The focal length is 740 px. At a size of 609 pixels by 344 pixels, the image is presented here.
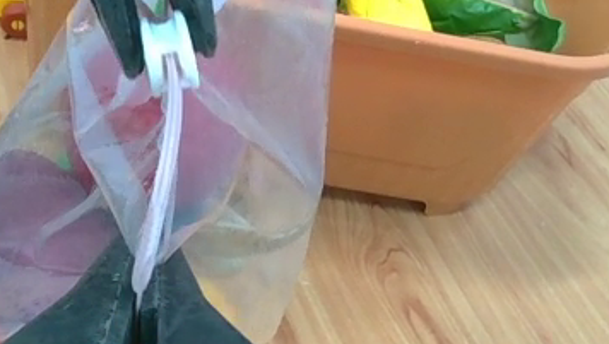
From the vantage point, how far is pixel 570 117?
2.240 ft

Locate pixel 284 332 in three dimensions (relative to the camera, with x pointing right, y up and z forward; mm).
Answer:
(-14, -97, 452)

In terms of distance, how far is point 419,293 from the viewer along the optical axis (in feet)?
1.66

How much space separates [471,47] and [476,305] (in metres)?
0.19

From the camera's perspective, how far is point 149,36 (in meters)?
0.14

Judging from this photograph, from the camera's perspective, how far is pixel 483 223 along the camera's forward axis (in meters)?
0.57

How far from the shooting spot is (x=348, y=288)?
489 millimetres

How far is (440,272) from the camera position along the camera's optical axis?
522 millimetres

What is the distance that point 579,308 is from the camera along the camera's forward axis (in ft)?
1.77

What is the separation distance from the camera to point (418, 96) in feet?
1.43

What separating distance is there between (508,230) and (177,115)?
468 mm

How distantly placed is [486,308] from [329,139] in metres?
0.16

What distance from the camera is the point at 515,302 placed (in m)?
0.53

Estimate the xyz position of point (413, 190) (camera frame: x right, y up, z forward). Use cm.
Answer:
(7.1, -1.3, 52.0)

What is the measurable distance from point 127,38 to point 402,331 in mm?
380

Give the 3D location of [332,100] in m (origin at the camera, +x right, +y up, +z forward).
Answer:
(0.014, 0.042, 0.439)
